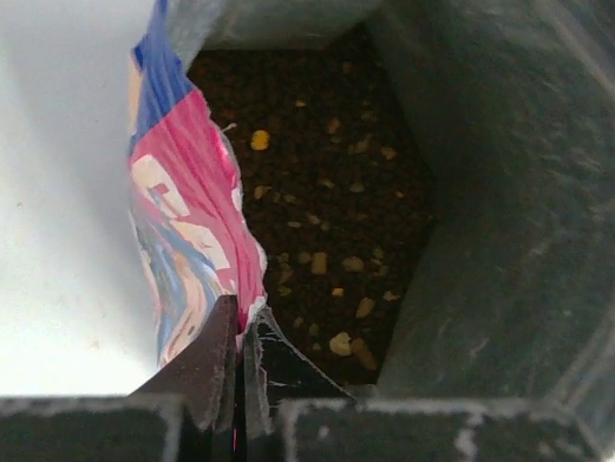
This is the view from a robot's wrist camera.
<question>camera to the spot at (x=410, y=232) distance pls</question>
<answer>Somewhere near 338 millimetres.</answer>
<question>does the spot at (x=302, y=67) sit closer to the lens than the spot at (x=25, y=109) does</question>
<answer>Yes</answer>
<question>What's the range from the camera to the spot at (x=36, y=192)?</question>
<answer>The camera is 384 millimetres from the spot at (x=36, y=192).</answer>
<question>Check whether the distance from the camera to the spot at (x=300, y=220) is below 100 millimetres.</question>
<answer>No</answer>
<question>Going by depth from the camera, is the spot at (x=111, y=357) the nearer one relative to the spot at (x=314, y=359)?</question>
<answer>No</answer>
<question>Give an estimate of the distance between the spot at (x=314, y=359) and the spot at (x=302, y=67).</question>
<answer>It comes to 182 millimetres.</answer>
